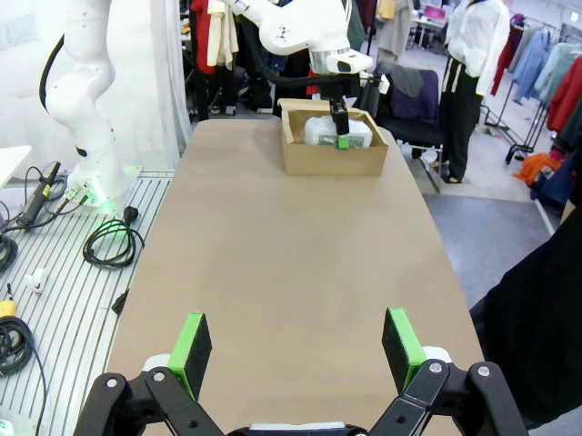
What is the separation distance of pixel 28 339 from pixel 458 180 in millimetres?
2736

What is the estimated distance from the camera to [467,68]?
1794 millimetres

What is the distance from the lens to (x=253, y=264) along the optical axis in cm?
58.0

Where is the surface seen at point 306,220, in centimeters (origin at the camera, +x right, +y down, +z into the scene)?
(2.8, -1.1, 66.8)

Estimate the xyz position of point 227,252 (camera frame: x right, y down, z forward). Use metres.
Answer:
(-0.117, 0.048, 0.597)

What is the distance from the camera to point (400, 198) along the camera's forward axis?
0.743 meters

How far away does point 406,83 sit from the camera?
7.442 ft

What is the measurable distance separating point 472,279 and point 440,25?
13.608 feet

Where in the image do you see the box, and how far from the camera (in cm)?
[332, 150], 74.0 cm

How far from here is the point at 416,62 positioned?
12.845 ft

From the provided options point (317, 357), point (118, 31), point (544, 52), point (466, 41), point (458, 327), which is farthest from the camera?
point (544, 52)

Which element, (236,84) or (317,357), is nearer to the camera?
(317,357)

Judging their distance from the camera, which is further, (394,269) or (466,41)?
(466,41)

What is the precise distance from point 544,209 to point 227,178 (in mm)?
2736

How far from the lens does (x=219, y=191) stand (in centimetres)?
72.3

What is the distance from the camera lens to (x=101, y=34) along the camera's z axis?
0.549 metres

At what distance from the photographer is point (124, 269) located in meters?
0.707

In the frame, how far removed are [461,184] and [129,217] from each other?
2.436 metres
